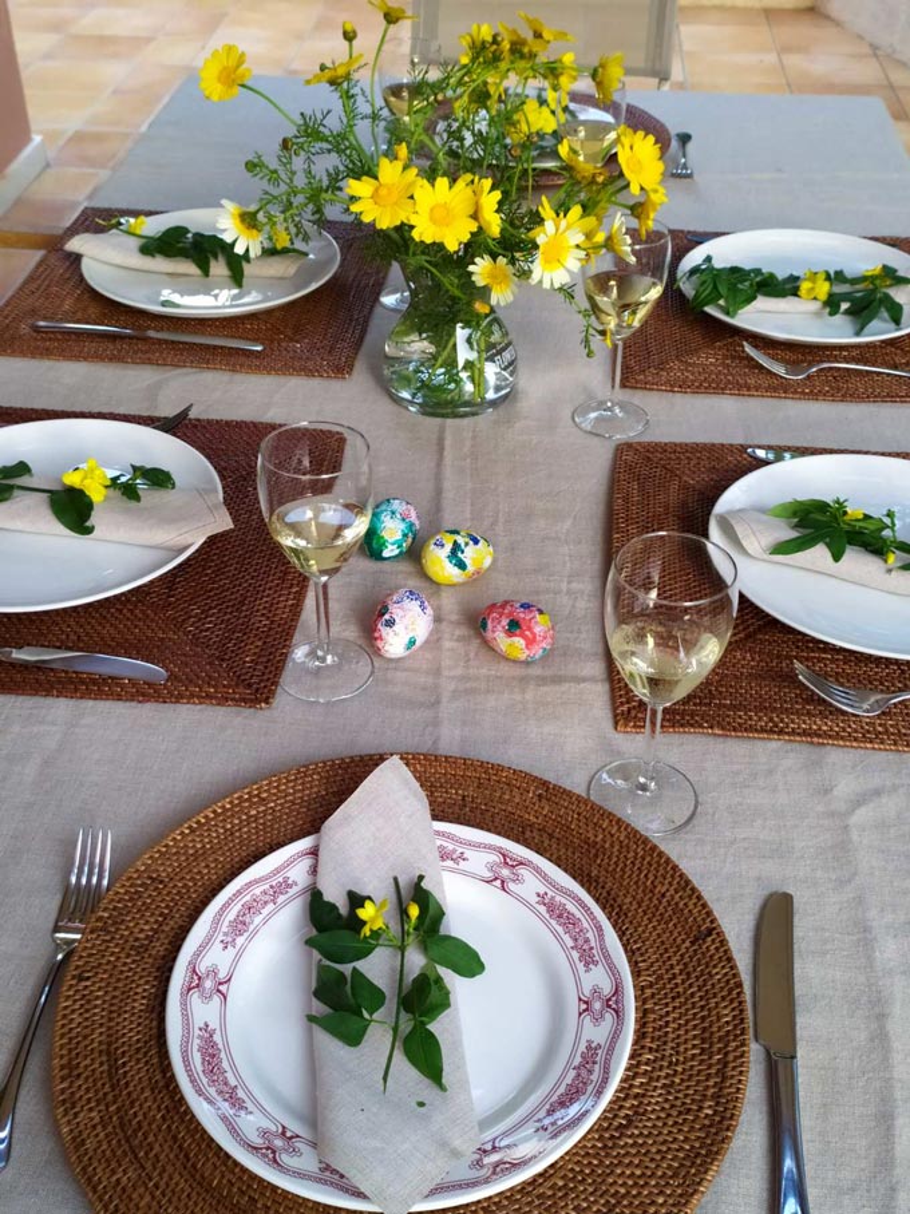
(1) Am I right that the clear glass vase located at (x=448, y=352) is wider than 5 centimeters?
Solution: Yep.
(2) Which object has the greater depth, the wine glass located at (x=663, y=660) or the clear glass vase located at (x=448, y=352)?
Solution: It would be the clear glass vase.
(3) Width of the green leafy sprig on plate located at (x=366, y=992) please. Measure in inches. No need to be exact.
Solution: About 4 inches across.
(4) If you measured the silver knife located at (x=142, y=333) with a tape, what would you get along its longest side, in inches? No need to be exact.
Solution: About 8 inches, I think.
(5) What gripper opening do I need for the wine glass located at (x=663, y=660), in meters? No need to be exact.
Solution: 0.07 meters wide.
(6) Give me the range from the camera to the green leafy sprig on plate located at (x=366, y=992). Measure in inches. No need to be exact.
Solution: Estimated at 43 inches.
